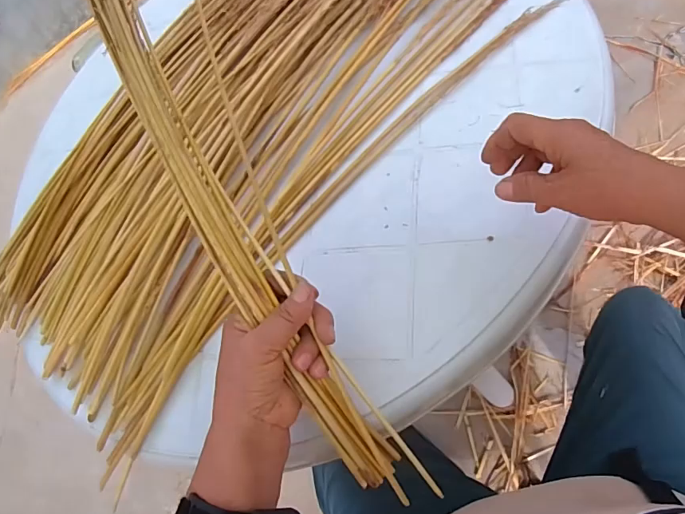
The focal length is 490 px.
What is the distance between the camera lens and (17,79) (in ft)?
8.597

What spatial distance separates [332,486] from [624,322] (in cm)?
41.2

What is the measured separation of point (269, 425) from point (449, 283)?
0.180 metres

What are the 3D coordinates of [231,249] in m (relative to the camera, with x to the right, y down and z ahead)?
(-0.077, -0.004, 0.334)

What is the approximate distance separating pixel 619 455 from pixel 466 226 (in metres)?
0.296

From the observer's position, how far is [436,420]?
37.91 inches

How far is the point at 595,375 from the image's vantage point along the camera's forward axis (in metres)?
0.529

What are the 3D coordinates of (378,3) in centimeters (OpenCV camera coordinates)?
(3.4, -30.6, 53.7)

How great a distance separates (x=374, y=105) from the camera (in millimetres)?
486

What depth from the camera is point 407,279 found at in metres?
0.404

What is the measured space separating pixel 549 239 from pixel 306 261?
21.4 cm

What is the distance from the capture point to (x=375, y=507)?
18.81 inches

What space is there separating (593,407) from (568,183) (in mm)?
351

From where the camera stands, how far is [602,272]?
3.367 feet

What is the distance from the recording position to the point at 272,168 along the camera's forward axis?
1.599 ft

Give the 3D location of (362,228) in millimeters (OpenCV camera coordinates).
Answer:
(18, -26, 441)

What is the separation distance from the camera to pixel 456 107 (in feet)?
1.501

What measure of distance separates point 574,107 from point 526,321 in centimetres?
21.3
